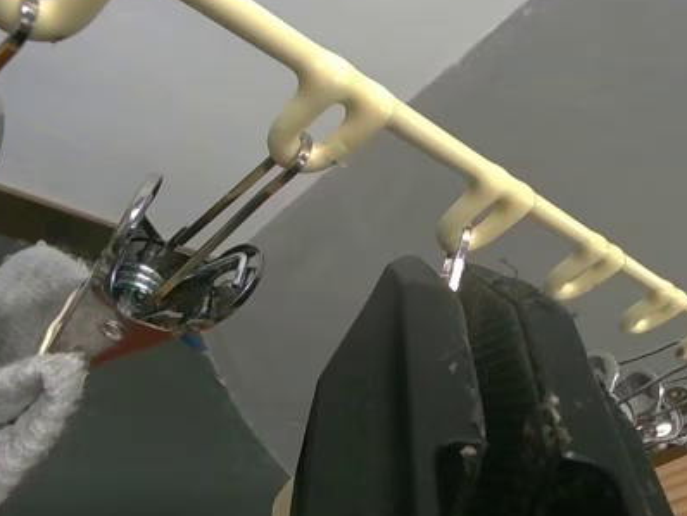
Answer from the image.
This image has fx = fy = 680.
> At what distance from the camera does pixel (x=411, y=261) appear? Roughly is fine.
9 centimeters
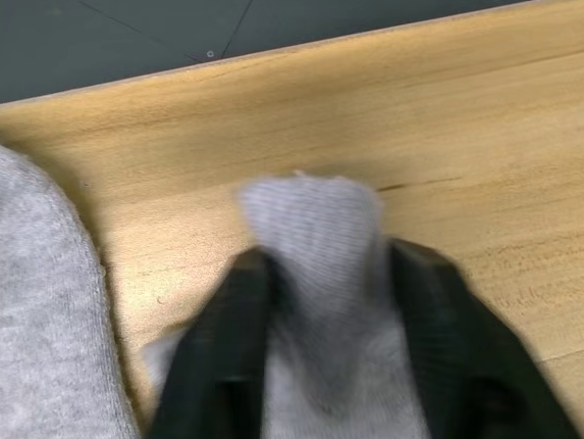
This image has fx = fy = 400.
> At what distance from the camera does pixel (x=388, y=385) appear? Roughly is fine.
9 centimeters
